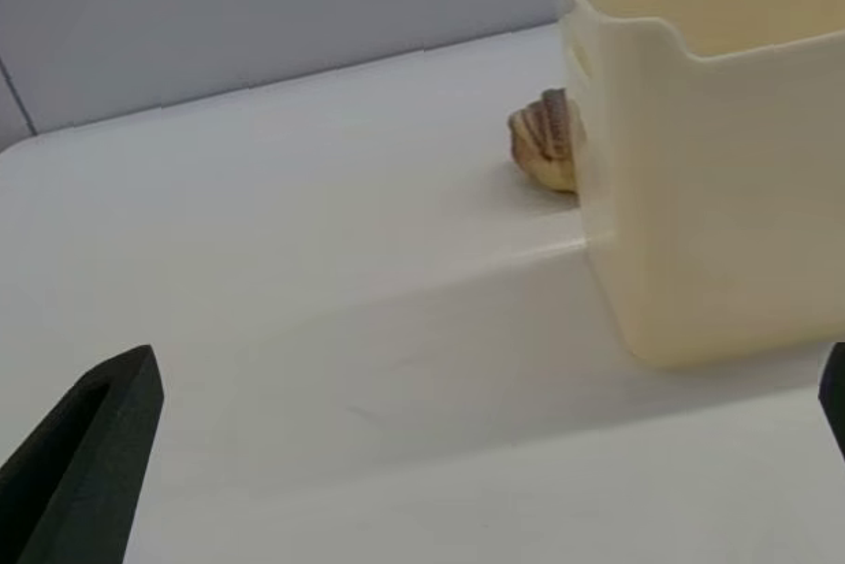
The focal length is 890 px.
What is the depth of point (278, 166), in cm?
50.3
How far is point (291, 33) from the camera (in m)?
0.59
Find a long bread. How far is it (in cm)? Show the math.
Position in the image: (544, 140)
Edges: (537, 97), (544, 188)
Size in pixels = sqrt((544 - 537)^2 + (188 - 97)^2) = 91 px
Actual size: about 4.2 cm
Distance = focal length * actual size / size in pixels = 890 * 4.2 / 91 = 41.1 cm
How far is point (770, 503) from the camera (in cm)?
26.2
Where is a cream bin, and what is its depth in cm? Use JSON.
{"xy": [780, 193], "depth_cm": 26.8}
